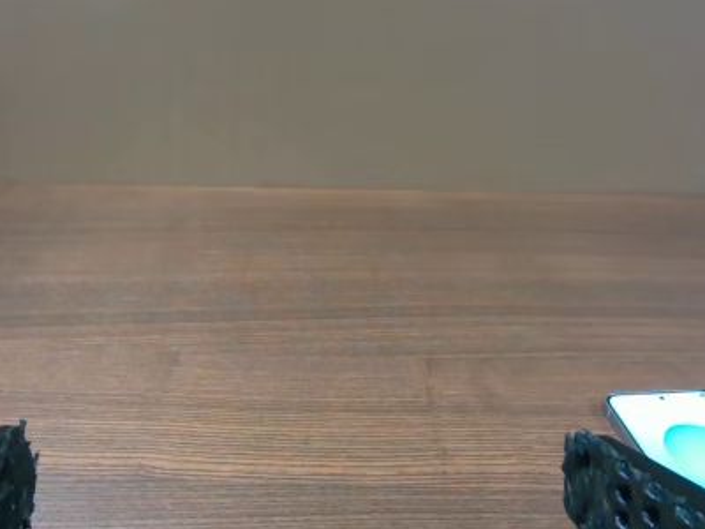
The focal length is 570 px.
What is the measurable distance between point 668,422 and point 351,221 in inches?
12.41

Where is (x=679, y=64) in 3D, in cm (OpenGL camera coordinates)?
(32.2, 19.8, -58.3)

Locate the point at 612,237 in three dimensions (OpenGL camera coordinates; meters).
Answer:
(0.246, 0.026, -0.560)

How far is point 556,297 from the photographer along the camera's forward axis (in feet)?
1.520

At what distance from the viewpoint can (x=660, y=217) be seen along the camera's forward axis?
0.600 metres

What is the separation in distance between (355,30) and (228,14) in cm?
12.2

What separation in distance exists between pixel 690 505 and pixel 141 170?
61.3 centimetres

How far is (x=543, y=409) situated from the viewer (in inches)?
13.98

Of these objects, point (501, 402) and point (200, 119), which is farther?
point (200, 119)

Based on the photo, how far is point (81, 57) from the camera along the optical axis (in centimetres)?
54.1

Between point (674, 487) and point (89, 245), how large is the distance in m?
0.503

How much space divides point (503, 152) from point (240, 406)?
0.415m

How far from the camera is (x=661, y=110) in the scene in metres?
0.607

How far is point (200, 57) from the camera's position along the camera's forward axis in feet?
1.800

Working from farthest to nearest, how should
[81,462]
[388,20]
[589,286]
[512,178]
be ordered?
[512,178] → [388,20] → [589,286] → [81,462]

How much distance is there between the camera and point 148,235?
1.692 feet

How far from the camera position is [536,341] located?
41.2 cm

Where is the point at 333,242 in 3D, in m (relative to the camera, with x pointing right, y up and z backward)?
(-0.018, 0.020, -0.523)

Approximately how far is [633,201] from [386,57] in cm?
30.8

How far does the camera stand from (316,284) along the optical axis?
1.509 feet

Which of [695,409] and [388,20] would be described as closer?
[695,409]

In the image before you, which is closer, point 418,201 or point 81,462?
point 81,462

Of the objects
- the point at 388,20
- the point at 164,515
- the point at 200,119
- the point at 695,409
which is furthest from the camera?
the point at 200,119
